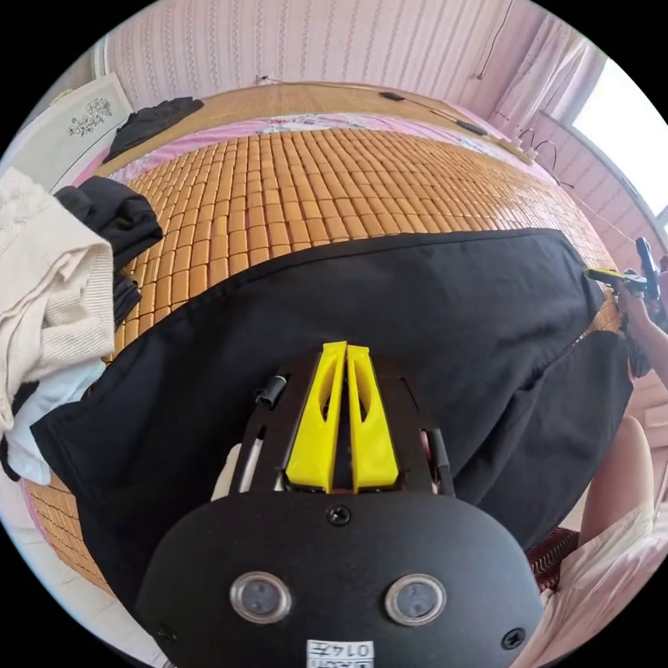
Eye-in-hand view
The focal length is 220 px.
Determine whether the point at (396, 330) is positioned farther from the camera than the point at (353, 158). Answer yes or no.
No
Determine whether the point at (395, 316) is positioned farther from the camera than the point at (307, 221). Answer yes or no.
No
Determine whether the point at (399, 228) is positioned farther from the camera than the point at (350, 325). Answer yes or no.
Yes
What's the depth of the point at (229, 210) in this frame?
Its depth is about 267 mm.
